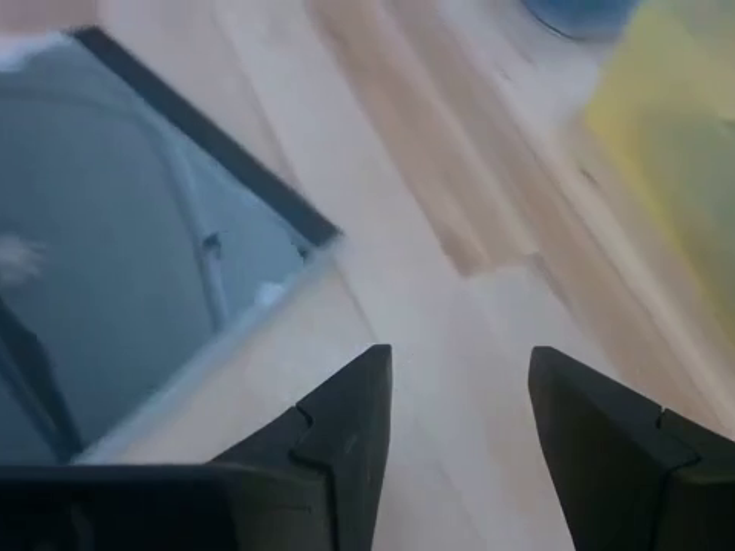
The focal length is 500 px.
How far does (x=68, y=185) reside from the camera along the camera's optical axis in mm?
168

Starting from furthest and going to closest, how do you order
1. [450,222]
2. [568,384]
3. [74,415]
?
[450,222], [74,415], [568,384]

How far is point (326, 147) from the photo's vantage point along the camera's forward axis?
0.21 m

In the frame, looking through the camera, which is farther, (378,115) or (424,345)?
(378,115)

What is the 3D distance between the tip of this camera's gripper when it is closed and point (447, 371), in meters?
0.07

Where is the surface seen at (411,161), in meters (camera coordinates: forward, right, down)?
(0.216, 0.019, -0.050)

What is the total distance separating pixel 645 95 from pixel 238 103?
0.19m

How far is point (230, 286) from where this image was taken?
16.5 centimetres

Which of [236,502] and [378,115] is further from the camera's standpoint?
[378,115]

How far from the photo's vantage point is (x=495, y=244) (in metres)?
0.21

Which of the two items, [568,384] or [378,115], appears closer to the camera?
[568,384]

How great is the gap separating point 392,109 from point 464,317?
0.10 meters

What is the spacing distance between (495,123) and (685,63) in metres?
0.09

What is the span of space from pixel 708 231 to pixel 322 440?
22.9cm

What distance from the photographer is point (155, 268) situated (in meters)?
0.16

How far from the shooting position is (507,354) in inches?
7.18

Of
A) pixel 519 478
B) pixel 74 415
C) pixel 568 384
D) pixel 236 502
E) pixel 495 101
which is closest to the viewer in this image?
pixel 236 502

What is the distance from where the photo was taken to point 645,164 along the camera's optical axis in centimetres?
24.2

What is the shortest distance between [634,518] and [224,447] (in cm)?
11.3

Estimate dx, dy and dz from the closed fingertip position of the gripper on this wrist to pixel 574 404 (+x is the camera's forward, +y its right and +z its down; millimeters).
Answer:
(-29, 13, 2)

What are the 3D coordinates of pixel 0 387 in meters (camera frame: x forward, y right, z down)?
(0.136, -0.093, 0.029)

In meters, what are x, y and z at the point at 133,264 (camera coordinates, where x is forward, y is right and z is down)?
(0.161, -0.072, -0.004)

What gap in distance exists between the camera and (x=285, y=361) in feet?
0.53

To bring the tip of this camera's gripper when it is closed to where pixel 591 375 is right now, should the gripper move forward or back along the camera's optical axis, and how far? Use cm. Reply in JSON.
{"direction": "back", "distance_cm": 2.2}

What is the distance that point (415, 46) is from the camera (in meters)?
0.26

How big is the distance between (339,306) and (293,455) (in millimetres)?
113

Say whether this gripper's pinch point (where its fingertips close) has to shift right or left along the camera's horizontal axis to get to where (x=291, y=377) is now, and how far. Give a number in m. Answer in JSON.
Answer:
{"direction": "left", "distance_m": 0.045}
